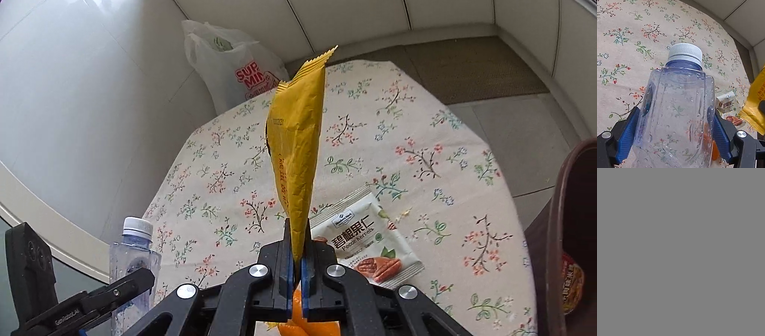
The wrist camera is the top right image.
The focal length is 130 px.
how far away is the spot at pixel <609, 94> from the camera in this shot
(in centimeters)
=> About 17.8 centimeters.
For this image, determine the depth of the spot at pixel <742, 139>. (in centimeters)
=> 7.0 centimeters.
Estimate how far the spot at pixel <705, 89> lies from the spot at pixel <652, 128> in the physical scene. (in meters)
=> The distance is about 0.047 meters.
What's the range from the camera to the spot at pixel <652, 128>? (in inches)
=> Close to 3.4 inches.
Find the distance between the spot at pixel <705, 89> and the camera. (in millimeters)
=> I'd say 98 millimeters.
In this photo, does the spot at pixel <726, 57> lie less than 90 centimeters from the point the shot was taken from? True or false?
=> true
